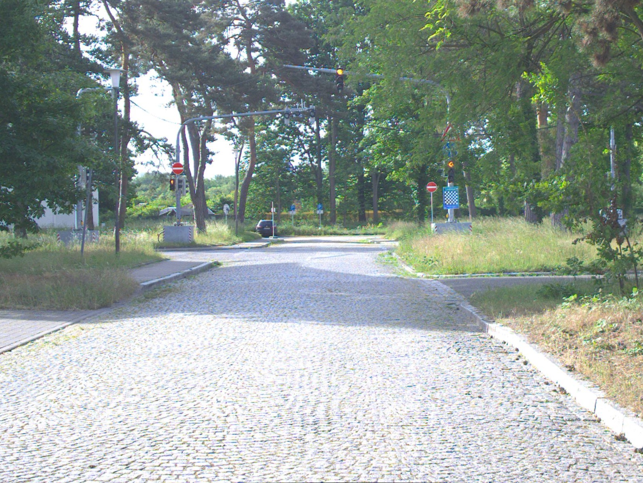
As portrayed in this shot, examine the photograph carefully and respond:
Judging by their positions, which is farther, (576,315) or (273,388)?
(576,315)

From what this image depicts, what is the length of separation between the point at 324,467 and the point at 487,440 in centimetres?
153

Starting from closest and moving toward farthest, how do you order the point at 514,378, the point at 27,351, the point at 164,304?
the point at 514,378 → the point at 27,351 → the point at 164,304

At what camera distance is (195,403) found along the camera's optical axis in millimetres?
11306

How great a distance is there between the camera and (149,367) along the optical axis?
47.0ft

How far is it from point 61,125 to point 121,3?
142 ft

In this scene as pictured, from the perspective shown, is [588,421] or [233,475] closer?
[233,475]

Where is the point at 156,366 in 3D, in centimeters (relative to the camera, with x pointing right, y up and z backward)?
(-173, -130, -1444)

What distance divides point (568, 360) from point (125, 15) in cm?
6502

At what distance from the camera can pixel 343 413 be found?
1072 centimetres

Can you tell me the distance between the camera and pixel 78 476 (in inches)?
327

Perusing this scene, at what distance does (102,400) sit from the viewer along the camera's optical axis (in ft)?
38.3

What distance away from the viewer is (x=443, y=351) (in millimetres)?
15297

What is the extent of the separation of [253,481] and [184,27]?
67577mm

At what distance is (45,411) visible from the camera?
1117cm

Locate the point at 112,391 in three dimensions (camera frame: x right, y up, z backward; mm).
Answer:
(-1860, -1321, -12302)

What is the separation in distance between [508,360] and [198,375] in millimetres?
3511

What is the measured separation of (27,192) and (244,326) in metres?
8.01

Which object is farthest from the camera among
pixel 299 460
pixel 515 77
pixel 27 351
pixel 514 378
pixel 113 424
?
pixel 515 77

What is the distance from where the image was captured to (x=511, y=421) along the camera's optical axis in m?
10.4

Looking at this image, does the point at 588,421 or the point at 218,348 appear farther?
the point at 218,348

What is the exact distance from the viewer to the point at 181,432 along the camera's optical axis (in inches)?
385

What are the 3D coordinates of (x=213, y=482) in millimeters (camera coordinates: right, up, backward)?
(-626, -1391, -8034)
